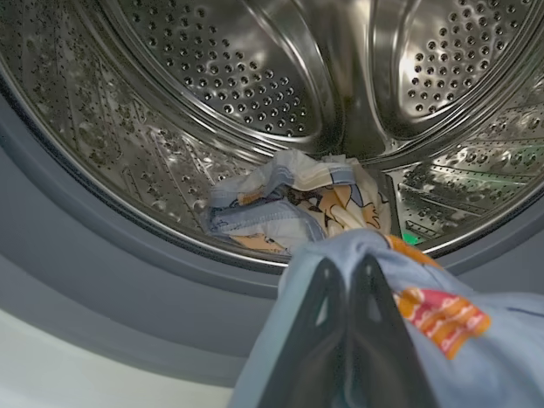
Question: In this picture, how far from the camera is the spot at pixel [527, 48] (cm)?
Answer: 40.3

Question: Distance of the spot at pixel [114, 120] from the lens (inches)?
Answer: 17.2

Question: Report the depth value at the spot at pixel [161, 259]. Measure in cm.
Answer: 25.1

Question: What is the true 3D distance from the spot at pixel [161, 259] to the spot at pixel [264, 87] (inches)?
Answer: 11.6

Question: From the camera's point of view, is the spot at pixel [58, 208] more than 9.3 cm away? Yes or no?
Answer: yes

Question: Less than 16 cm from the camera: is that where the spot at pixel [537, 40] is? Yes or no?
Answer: no

